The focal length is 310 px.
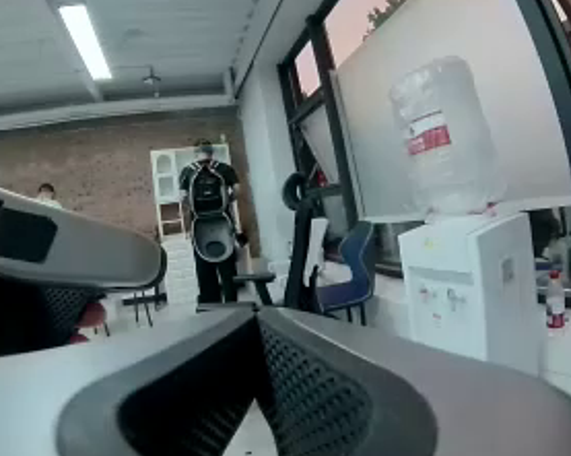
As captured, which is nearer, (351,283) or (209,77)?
(351,283)

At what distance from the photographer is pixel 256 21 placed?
2.626m

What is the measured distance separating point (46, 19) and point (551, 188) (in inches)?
136.10

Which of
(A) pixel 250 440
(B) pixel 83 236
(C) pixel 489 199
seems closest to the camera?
(B) pixel 83 236

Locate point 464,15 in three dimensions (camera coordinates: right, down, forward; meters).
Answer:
(0.883, -0.959, 1.156)

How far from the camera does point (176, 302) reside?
3316 mm

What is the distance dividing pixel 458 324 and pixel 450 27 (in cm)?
135.3

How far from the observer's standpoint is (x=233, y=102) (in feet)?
12.876

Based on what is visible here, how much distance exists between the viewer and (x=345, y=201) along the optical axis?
253.2 centimetres

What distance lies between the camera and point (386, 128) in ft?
6.483

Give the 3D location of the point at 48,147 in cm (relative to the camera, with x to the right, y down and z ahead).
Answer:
(-309.2, -93.0, 331.6)

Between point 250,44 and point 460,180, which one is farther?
point 250,44

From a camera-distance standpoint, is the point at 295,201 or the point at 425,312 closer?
the point at 425,312

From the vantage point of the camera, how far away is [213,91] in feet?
12.961

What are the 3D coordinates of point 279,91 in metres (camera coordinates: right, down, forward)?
(-0.059, -1.553, 3.334)

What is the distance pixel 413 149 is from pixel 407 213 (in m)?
1.182

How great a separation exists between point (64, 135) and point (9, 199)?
443.4cm

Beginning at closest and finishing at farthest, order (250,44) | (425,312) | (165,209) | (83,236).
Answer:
1. (83,236)
2. (425,312)
3. (250,44)
4. (165,209)

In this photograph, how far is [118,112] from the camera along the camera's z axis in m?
3.360

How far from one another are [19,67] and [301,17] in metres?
3.011

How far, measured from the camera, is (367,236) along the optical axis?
1.764 metres

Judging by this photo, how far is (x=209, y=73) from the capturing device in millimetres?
3654

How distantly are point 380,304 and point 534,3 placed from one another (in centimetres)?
165.3
